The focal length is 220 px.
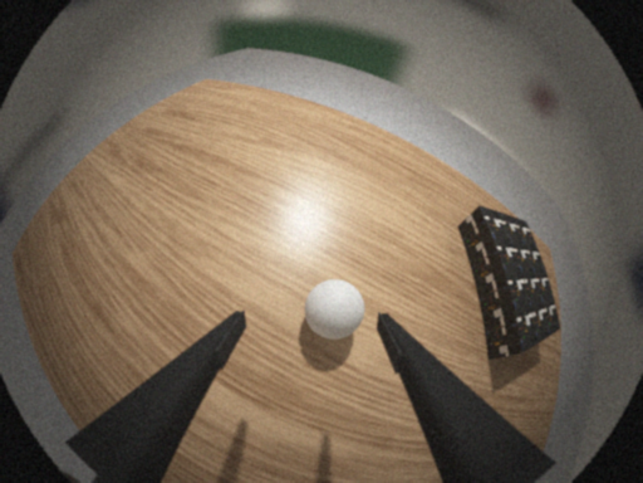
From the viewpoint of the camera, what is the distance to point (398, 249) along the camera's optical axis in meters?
0.28

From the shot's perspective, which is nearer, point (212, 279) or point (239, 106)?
point (212, 279)

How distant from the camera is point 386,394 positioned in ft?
0.60

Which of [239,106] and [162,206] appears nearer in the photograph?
[162,206]

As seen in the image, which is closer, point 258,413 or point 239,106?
point 258,413

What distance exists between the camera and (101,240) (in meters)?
0.20

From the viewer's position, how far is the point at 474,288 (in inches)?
10.71

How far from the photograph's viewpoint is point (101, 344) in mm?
139

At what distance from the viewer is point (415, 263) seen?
0.28 m

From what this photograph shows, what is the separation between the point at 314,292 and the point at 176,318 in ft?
0.51

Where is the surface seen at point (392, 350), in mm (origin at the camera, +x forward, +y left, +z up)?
(80, -30, -46)

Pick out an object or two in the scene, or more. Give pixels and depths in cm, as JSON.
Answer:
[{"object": "box", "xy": [509, 282], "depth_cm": 21.1}, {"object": "ball", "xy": [334, 308], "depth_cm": 17.0}]

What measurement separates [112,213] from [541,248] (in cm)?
97.4

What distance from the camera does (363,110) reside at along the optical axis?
2.22 meters

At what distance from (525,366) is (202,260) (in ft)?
1.76

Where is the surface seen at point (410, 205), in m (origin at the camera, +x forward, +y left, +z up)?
(0.331, -0.145, 0.059)

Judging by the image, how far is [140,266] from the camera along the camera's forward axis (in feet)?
0.66

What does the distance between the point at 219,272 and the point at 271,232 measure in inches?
3.17
